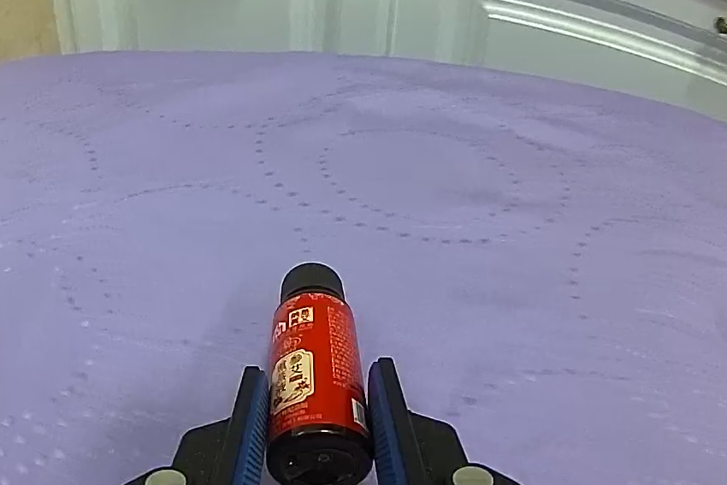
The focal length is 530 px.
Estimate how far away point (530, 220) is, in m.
0.233
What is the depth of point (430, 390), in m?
0.165
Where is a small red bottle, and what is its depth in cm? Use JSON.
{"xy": [316, 363], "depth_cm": 11.9}
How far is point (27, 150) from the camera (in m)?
0.267
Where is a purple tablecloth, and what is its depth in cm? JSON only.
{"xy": [225, 192], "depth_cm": 24.1}
